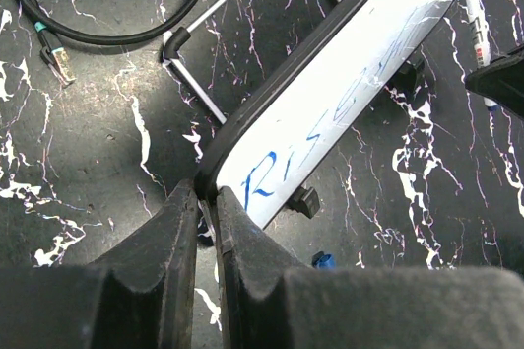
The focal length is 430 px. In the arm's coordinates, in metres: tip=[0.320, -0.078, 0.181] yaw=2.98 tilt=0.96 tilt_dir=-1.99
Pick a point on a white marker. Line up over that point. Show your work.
White marker: pixel (476, 14)
Spot straight below the gripper: (126, 171)
Offset right in the image ≈ 0.336 m
Offset up in the image ≈ 0.151 m
Image right, in the arm's axes = (cos(yaw), sin(yaw)) = (cos(2.98), sin(2.98)) = (-0.987, 0.161)
Image up, in the arm's axes = (-sin(yaw), cos(yaw)) = (-0.161, -0.987)
Move = offset right · image right + offset up · image up = 0.336 · (-0.987, 0.161) + 0.151 · (-0.161, -0.987) = (-0.356, -0.095) m
New position = tip + move = (0.320, -0.078) + (-0.356, -0.095) = (-0.036, -0.173) m
Length of the move = √((-0.356)² + (-0.095)²) = 0.368 m
Already lined up (within 0.02 m)? 0.368 ≥ 0.02, so no
